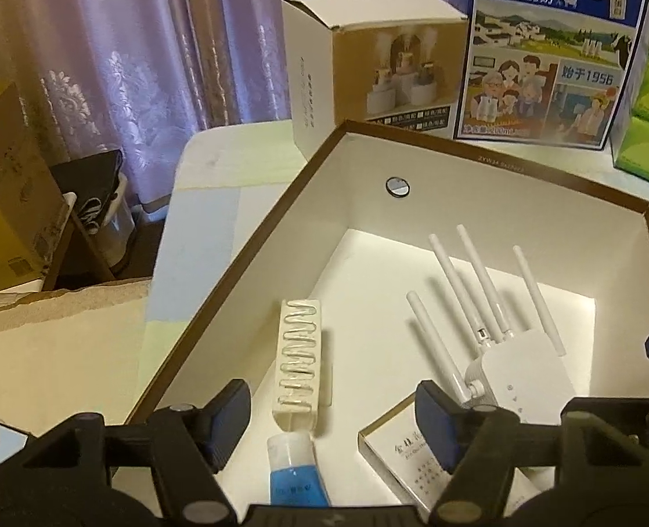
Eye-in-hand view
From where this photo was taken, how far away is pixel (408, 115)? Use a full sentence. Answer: Pixel (408, 115) lies at roughly 15 in from the camera.
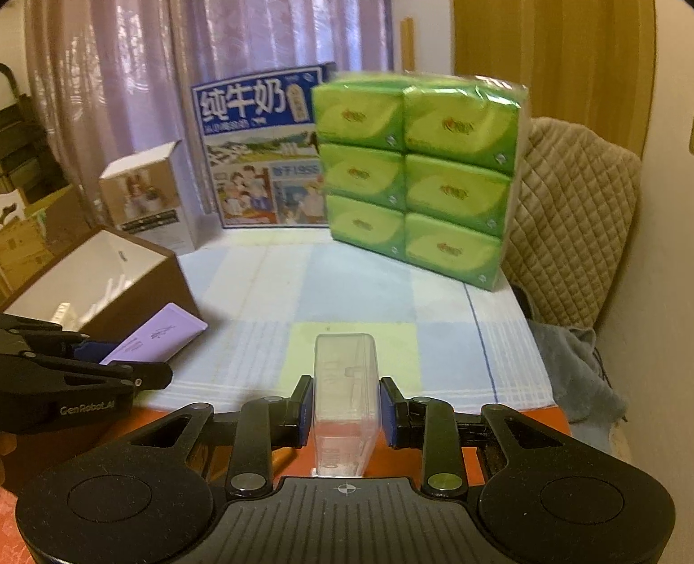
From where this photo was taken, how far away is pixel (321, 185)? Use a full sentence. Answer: Pixel (321, 185) lies at roughly 21 in from the camera.
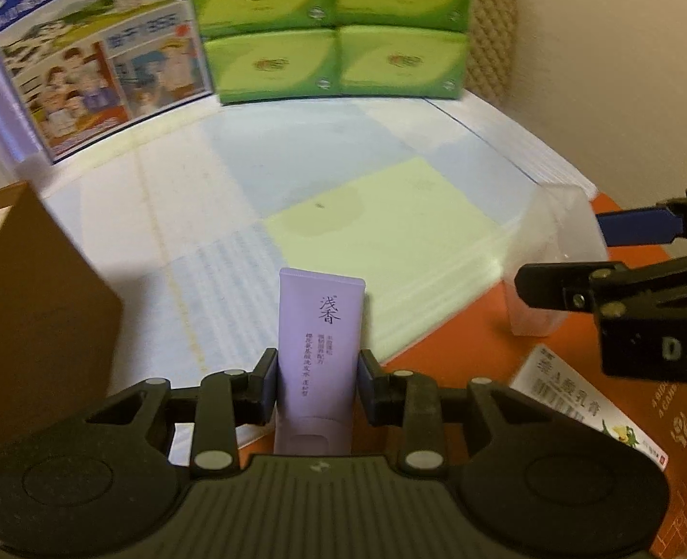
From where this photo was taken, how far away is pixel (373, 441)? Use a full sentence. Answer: Pixel (373, 441) lies at roughly 7 in from the camera.
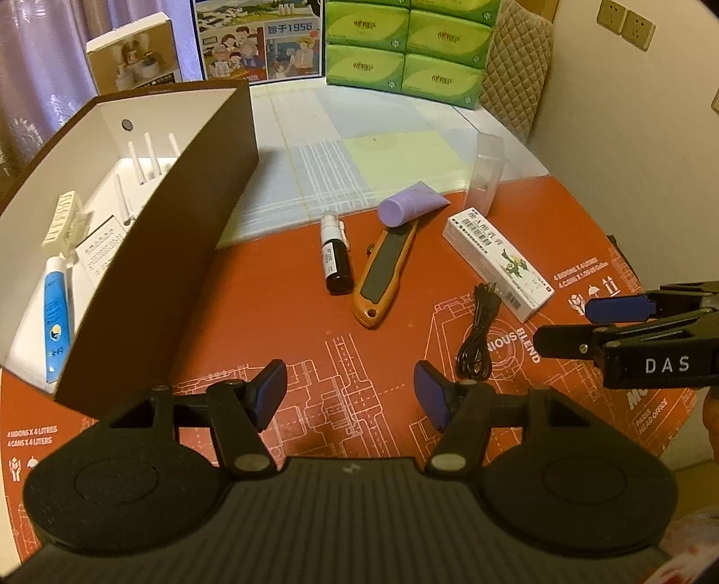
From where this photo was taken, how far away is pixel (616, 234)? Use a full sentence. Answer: Pixel (616, 234) lies at roughly 28 in from the camera.
